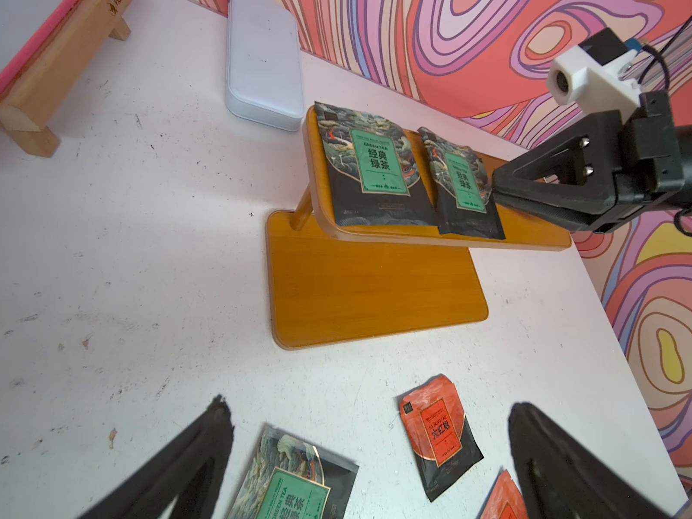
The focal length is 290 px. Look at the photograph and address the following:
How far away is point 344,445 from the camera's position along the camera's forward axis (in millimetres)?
260

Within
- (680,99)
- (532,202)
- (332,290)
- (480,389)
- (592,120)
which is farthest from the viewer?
(680,99)

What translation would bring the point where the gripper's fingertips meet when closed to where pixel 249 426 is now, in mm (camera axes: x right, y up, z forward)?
(-83, -74, 143)

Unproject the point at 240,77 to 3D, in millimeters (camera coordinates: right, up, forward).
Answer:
(-118, 194, 337)

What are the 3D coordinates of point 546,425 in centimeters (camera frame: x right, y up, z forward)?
(5.5, -4.3, 7.5)

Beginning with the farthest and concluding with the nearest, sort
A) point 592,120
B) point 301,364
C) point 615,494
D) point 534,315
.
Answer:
point 534,315, point 301,364, point 592,120, point 615,494

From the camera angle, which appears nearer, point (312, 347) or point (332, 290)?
point (312, 347)

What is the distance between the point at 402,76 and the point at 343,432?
55.9 centimetres

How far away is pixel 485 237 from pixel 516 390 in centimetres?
26.0

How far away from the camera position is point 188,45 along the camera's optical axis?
0.36 meters

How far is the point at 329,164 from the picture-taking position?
0.18 meters

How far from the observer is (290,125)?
362mm

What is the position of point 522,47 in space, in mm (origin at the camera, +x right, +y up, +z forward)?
(335, 376, 517)

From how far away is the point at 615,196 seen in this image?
184 mm

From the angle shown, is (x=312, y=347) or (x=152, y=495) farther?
(x=312, y=347)

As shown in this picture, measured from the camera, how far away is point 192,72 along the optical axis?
0.35 metres

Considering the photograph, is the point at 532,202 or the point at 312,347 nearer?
the point at 532,202

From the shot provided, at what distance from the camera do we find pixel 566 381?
0.42 metres

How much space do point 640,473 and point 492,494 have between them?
324 millimetres

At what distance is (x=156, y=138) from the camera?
29.9cm

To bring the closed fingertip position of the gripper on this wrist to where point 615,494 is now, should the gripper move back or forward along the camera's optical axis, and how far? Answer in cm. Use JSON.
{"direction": "back", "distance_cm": 4.0}

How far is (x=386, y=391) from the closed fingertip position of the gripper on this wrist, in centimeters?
21.7

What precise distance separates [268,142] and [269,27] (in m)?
0.16

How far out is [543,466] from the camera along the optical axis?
0.07m

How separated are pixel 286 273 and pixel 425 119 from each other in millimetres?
417

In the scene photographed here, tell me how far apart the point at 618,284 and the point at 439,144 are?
0.65 meters

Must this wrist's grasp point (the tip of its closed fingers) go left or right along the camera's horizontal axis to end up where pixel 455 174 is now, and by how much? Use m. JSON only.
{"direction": "right", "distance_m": 0.080}
